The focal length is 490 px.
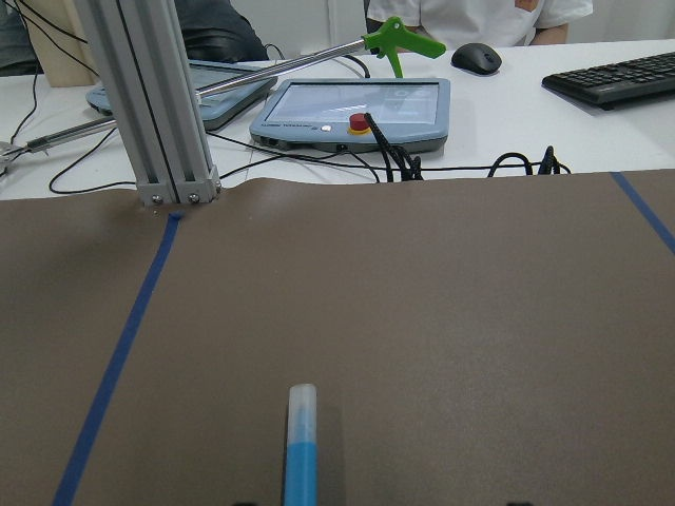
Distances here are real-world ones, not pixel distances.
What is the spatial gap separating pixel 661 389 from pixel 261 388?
0.23 metres

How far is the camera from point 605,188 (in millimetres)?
436

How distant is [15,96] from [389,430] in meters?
1.06

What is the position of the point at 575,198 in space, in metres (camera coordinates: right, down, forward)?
(0.208, -0.046, 0.425)

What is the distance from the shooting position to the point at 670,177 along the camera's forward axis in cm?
44.4

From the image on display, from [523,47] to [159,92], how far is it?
0.90 metres

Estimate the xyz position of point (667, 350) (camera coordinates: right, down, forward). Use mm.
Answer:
(203, 61, 298)

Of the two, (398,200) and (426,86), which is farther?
(426,86)

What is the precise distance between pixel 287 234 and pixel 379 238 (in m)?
0.08

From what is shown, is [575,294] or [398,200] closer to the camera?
[575,294]

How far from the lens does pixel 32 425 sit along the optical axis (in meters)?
0.28

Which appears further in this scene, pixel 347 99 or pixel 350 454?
pixel 347 99

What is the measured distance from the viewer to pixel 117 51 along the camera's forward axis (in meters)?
0.36

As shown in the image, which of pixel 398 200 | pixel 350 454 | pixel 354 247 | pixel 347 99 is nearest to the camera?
pixel 350 454

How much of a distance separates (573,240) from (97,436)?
1.169 feet

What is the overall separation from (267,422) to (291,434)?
19 millimetres

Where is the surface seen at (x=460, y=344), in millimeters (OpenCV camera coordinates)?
(78, 59, 310)

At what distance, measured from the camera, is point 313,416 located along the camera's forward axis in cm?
27.4

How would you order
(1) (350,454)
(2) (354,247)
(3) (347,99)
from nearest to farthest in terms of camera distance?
(1) (350,454) → (2) (354,247) → (3) (347,99)

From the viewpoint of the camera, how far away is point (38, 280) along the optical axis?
0.38 meters

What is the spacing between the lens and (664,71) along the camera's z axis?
2.675 ft

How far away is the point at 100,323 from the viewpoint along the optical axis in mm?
340

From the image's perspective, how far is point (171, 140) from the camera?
0.40m
